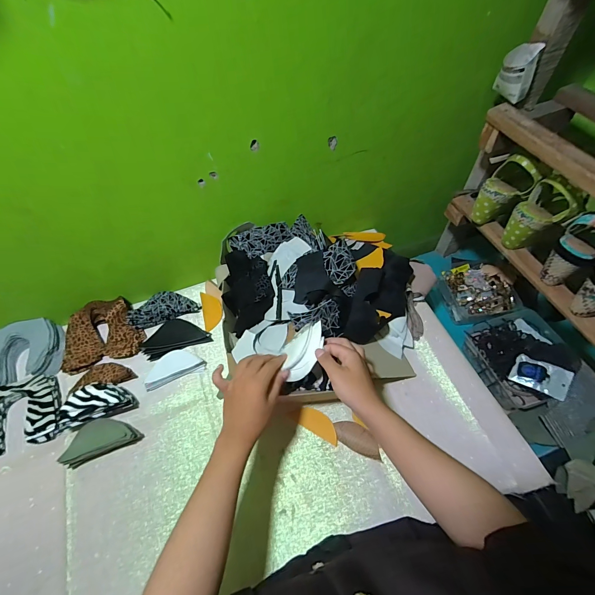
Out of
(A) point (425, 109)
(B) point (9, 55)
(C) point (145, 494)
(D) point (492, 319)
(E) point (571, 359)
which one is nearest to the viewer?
(B) point (9, 55)

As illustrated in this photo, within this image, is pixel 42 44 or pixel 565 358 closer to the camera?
pixel 42 44

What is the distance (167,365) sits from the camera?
2.160 ft

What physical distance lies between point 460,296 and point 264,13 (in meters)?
0.706

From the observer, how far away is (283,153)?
1.894ft

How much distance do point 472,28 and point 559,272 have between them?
437mm

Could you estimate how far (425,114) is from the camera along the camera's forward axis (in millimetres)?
622

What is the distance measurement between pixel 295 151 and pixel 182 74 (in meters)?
0.218

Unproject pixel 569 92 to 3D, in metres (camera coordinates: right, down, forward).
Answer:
(0.507, -0.382, 0.593)

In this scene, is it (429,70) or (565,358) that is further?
(565,358)

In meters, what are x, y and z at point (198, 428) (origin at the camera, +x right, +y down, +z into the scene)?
(-0.186, 0.248, 0.600)

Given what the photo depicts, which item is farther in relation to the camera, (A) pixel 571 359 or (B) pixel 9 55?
(A) pixel 571 359

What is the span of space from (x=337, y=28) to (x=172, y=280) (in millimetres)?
570

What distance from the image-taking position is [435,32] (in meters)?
0.514

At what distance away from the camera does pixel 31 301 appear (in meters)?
0.661

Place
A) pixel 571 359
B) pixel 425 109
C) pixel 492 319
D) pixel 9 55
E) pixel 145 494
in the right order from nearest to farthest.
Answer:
pixel 9 55 → pixel 145 494 → pixel 425 109 → pixel 571 359 → pixel 492 319

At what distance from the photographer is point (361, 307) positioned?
1.907 feet

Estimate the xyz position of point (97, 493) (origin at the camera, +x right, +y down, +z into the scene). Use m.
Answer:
(-0.342, 0.336, 0.543)

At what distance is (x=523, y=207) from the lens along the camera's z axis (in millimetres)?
577

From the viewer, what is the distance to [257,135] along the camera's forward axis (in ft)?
1.757

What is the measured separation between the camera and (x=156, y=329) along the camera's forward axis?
0.719 metres

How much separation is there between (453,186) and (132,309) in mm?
825

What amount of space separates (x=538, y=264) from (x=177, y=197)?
69.7cm
